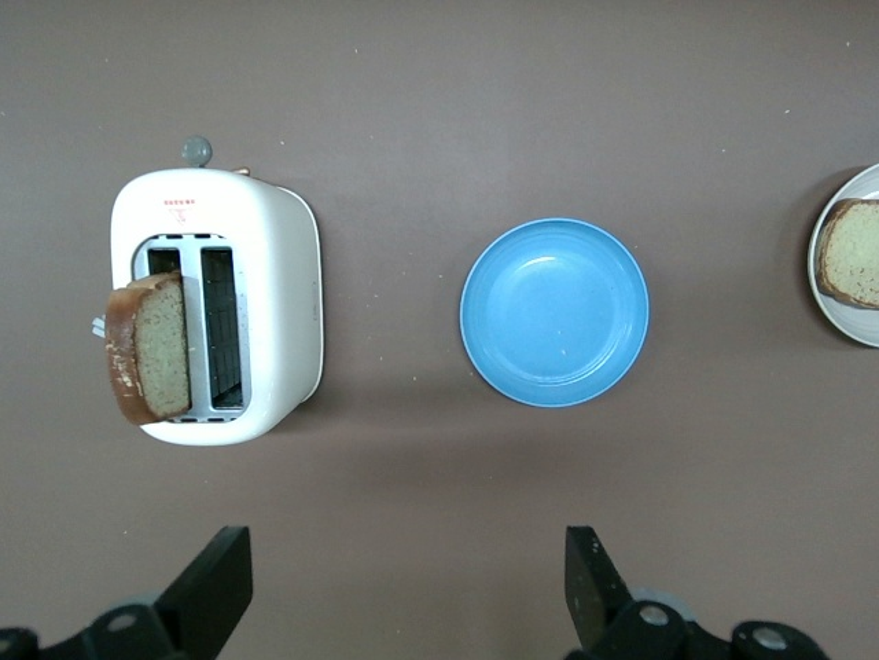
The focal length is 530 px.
Determine the 3D coordinates of the slice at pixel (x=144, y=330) in the camera frame, defined as x right, y down, z forward, and express them in mm. -> (-207, -4, 366)
How is the toaster positioned relative to the camera? Give its x, y, z in mm, where the axes are x right, y down, z forward. -> (-158, -76, 409)
